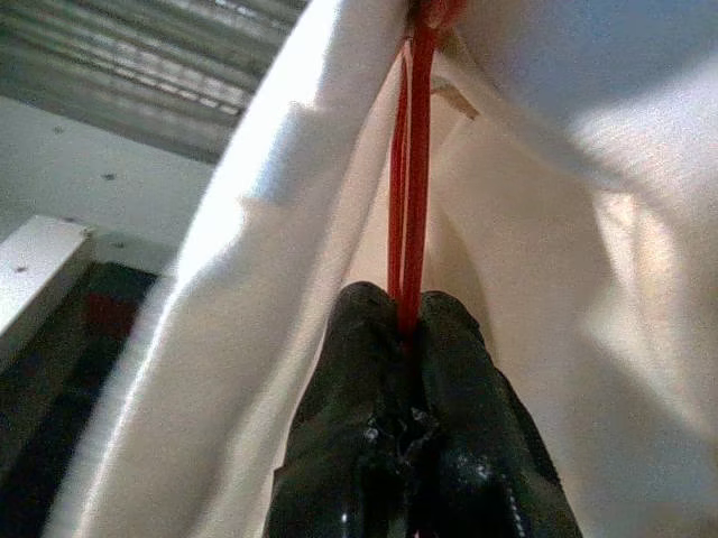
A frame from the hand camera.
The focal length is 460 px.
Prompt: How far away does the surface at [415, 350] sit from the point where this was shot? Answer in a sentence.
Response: In camera coordinates, the surface at [415, 350] has a depth of 7.8 centimeters.

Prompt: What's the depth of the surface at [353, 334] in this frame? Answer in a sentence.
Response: The camera depth at the surface at [353, 334] is 7.5 centimeters.

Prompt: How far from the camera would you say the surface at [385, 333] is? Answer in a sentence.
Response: Relative to the camera, the surface at [385, 333] sits at a depth of 7.7 centimeters.

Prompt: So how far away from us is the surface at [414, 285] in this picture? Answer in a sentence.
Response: In this image, the depth of the surface at [414, 285] is roughly 8.6 centimeters.

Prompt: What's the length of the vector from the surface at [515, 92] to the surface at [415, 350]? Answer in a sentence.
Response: The estimated distance from the surface at [415, 350] to the surface at [515, 92] is 5.0 centimeters.

